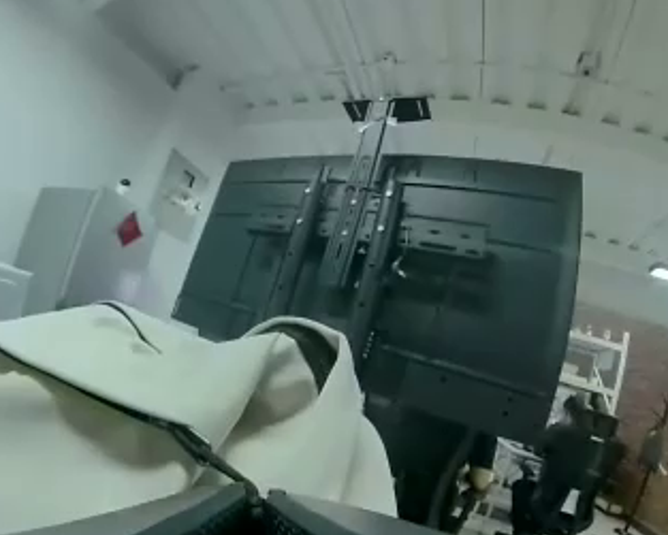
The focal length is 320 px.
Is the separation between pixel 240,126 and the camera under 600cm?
Yes.
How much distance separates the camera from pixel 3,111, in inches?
45.8in.
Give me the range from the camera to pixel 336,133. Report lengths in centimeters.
293.5cm.
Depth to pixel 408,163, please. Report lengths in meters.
0.976m.
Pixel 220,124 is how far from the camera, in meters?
2.633m.
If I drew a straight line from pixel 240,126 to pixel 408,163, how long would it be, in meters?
2.323m.
